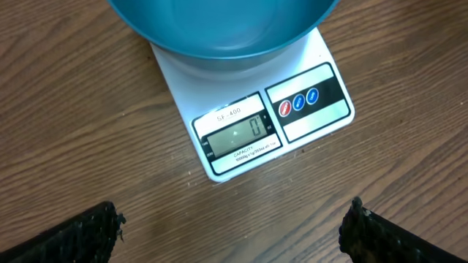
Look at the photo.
What's the along-axis gap between the gripper tips and the blue bowl at x=208, y=29, in inches? Round it. Just the number. 6
how much left or right till im lined up with the blue bowl at x=208, y=29
Report lengths in inches. Round it. 1 to the left
would 8.4 inches of forward travel leave the gripper short of the scale at x=257, y=110 No.
